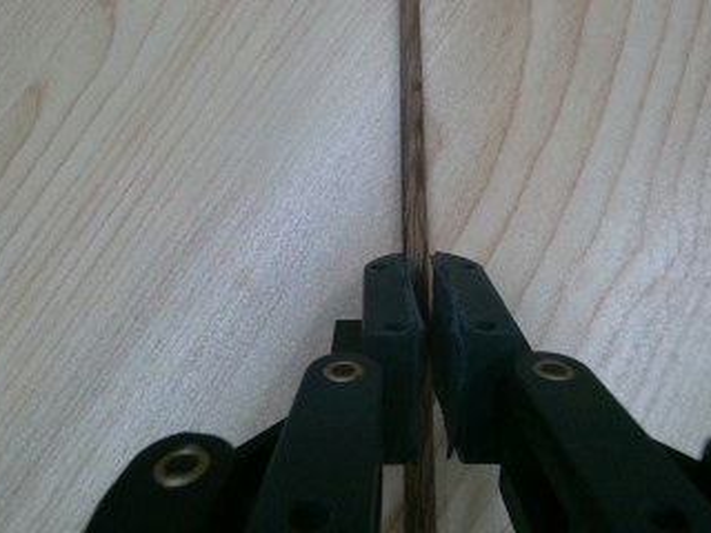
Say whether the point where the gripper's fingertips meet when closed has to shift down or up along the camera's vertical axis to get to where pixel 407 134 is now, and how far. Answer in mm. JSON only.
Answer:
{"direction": "up", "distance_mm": 43}

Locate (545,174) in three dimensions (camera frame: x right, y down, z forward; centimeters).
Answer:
(4.9, -2.4, 12.2)

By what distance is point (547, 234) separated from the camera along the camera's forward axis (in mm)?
118

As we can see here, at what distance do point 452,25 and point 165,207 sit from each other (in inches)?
3.69

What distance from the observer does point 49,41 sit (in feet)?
0.47

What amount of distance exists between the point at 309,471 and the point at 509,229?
0.08 metres

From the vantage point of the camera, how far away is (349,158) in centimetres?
12.8

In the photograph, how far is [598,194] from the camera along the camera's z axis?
11.9 centimetres

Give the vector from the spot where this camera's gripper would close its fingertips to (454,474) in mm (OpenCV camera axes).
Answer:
(5, 32, -23)

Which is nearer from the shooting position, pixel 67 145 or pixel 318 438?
pixel 318 438

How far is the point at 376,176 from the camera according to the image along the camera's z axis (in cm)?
12.6

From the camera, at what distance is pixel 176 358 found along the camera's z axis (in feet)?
0.39

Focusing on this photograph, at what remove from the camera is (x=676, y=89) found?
0.408ft

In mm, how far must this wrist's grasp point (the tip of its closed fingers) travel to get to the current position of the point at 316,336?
25

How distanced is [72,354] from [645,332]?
13.8cm

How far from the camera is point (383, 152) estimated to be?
0.13 metres

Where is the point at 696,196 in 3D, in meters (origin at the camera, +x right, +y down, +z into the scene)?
(0.085, -0.018, 0.117)

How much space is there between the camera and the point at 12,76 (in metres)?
0.14

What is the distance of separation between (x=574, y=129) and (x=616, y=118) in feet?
0.04

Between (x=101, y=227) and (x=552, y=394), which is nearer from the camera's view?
(x=552, y=394)

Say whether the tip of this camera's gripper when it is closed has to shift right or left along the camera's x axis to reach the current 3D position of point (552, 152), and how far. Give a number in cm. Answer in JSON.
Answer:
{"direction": "right", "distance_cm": 3.8}

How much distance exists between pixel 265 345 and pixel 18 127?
0.10 meters

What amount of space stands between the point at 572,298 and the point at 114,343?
0.11 m

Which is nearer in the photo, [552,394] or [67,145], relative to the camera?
[552,394]

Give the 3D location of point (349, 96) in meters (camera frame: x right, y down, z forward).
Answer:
(-0.001, -0.047, 0.132)
